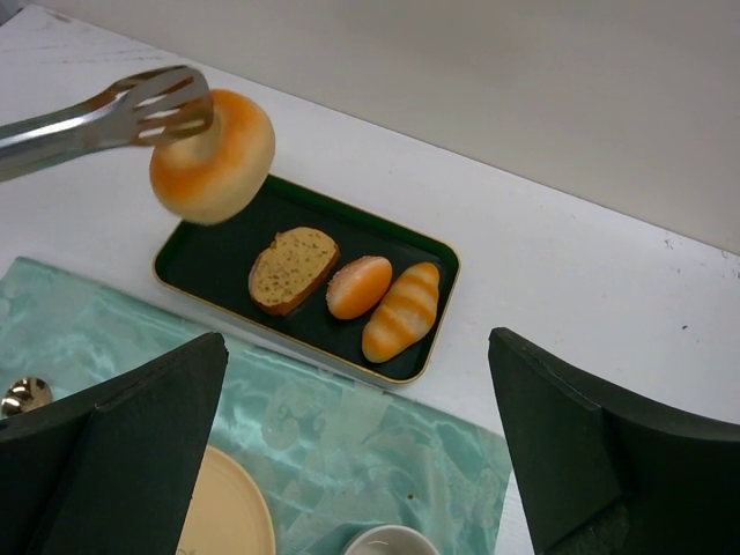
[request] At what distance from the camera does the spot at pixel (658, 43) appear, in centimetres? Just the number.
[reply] 42.5
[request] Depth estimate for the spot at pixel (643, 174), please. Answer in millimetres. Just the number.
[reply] 553
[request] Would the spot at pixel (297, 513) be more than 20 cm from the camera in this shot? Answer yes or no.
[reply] Yes.
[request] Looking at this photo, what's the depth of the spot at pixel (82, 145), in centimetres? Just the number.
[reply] 25.6
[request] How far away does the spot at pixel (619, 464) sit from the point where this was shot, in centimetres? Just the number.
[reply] 6.9
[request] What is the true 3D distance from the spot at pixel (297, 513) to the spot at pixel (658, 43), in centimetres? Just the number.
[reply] 54.9
